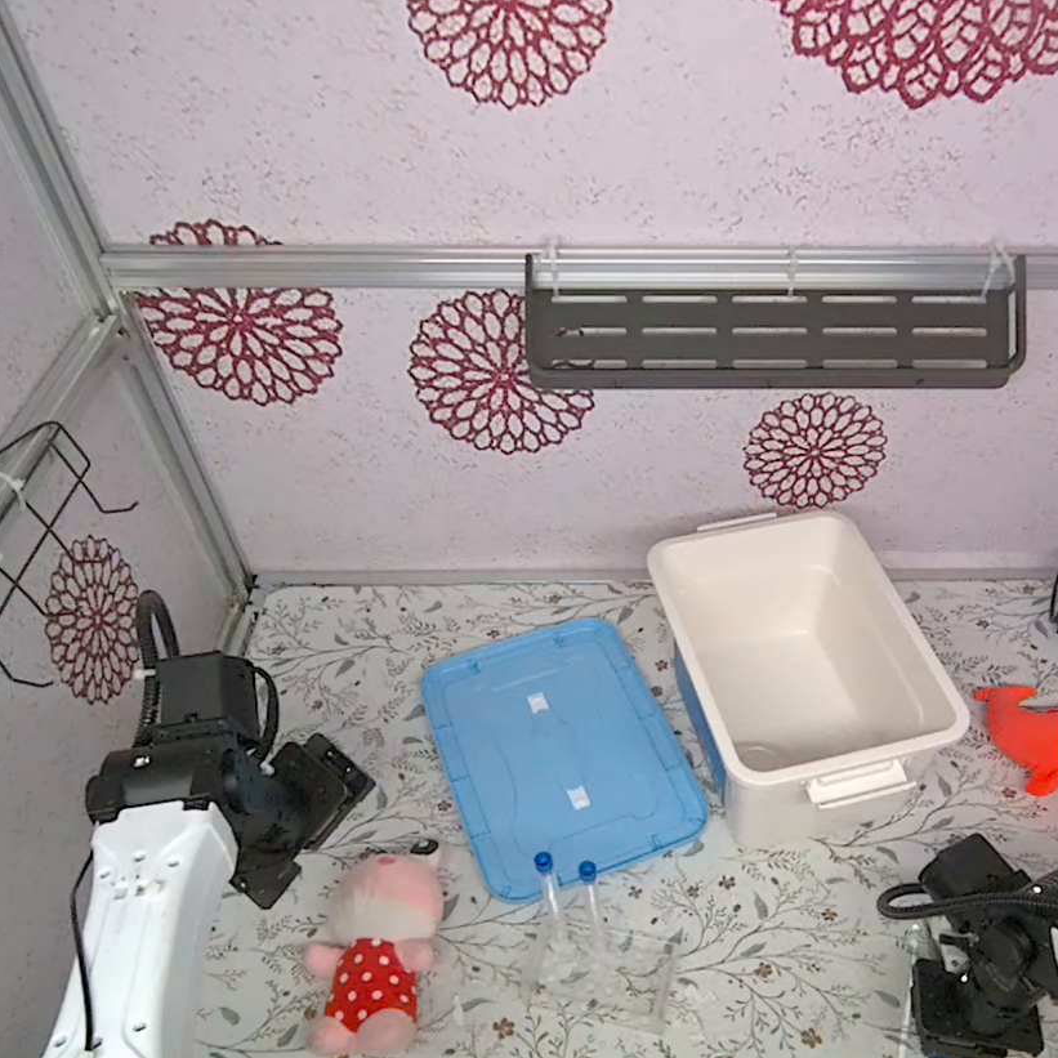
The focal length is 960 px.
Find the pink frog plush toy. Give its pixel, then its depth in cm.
(378, 952), 85.7 cm
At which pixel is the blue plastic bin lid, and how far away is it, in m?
(557, 762), 1.035 m
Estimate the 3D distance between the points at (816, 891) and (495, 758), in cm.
37.1
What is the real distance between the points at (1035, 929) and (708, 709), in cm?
35.7
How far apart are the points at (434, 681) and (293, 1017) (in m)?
0.400
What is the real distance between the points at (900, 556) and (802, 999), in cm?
63.2
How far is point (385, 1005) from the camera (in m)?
0.828
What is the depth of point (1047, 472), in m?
1.176
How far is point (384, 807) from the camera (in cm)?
102.4
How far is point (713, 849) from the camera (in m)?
0.998
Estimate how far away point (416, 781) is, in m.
1.047
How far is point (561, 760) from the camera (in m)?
1.032
